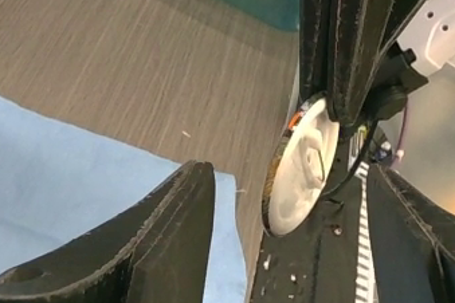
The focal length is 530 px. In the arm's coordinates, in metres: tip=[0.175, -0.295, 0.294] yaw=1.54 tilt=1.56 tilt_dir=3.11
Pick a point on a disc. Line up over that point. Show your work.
Disc: pixel (304, 158)
Spot straight below the gripper: (288, 173)
Error right in the picture ≈ -0.002 m
Error up in the picture ≈ -0.001 m
Picture right, in the arm's axes = (cos(yaw), sin(yaw)) = (cos(1.54), sin(1.54)) = (0.031, 1.000)
Picture up, in the arm's axes = (-sin(yaw), cos(yaw)) = (-1.000, 0.031)
Move = error right × picture right + error up × picture up = -0.002 × (0.031, 1.000) + (-0.001) × (-1.000, 0.031) = (0.001, -0.002) m
Goal = tip + move = (0.175, -0.295) + (0.001, -0.002) = (0.176, -0.297) m
Distance to move = √(0.001² + (-0.002)²) = 0.002 m
Lined up before moving (within 0.02 m)? 0.002 < 0.02, so yes
